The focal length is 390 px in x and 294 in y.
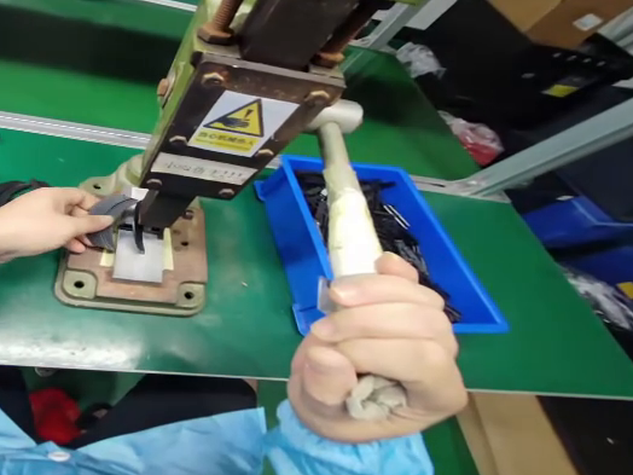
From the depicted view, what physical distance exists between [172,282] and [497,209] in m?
0.824

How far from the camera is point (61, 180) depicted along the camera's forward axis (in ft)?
1.420

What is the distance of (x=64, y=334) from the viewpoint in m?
0.336

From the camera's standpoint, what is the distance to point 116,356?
0.361 metres

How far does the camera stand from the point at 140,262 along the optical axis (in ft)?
1.208

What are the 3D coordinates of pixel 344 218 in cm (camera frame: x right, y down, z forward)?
(1.5, -1.6, 27.5)

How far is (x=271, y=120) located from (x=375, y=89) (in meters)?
1.093

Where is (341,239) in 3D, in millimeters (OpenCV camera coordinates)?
(12, 1, 267)

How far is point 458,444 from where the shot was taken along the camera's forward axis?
1963mm

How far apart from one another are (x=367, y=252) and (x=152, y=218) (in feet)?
0.594

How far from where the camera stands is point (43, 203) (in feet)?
0.913

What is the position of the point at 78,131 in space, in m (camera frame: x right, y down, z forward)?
(-0.322, -0.207, 0.475)

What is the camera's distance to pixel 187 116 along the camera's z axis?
0.689 feet

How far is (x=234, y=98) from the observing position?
0.677 feet

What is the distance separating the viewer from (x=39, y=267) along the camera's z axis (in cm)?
35.5
